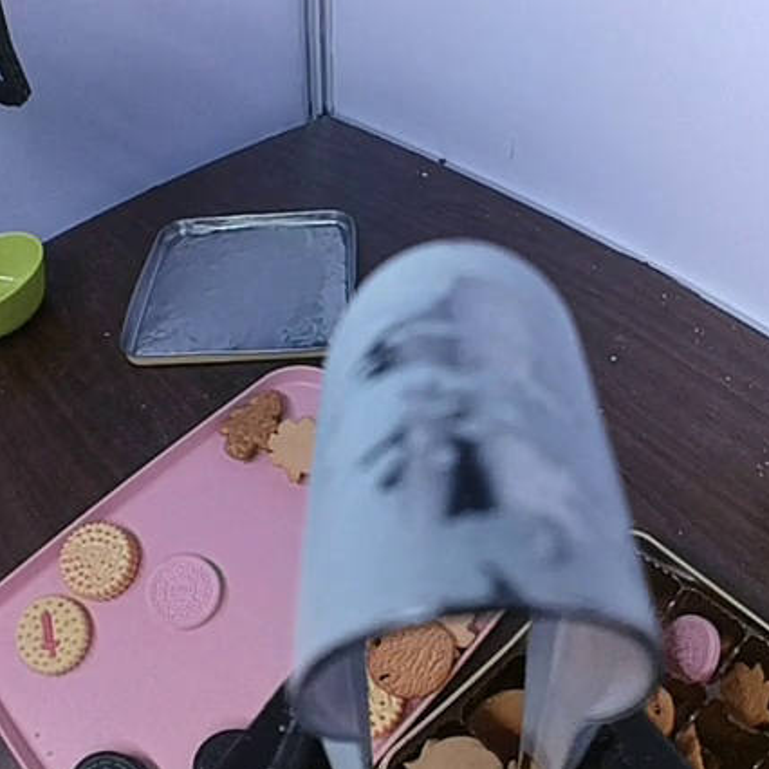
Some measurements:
For avoiding the pink tray at (152, 690), which lateral direction is correct for the gripper?
right
Would the gripper have to move left to line up with the metal tray at (253, 287)?
yes
which way vertically in the image should the gripper go to back away from the pink tray at (152, 690), down or up?
up
gripper goes 60mm forward, fingertips past the pink tray at (152, 690)?
no
The pink tray at (152, 690) doesn't move. Which direction in the frame, up or down, does the metal tray at (253, 287) have to travel to reach it?
down
to bring the metal tray at (253, 287) to the pink tray at (152, 690), closer to camera or farther from camera?
closer
